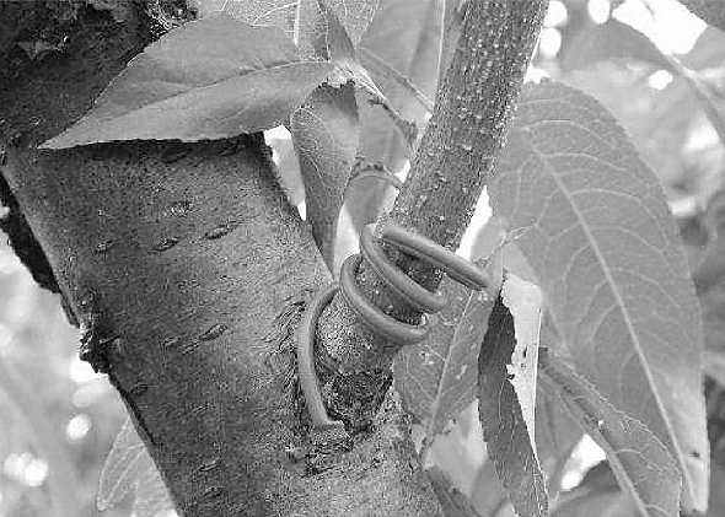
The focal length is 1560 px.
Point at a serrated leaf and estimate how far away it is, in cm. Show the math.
Position in the image: (608, 267)
Endpoints: (535, 86), (704, 506)
Span in the image = √((704 - 535)² + (506 - 86)²) = 453 px
Real span ≈ 10.6 cm
Depth = focal length · real span / span in the image = 1560 · 10.6 / 453 = 36.5 cm
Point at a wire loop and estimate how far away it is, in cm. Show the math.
Position in the image: (375, 312)
Endpoints: (301, 376), (441, 246)
Span in the image = √((441 - 301)² + (376 - 246)²) = 191 px
Real span ≈ 3.1 cm
Depth = focal length · real span / span in the image = 1560 · 3.1 / 191 = 25.3 cm
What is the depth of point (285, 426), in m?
0.262
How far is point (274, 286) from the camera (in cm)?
26.7
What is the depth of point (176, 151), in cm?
26.5
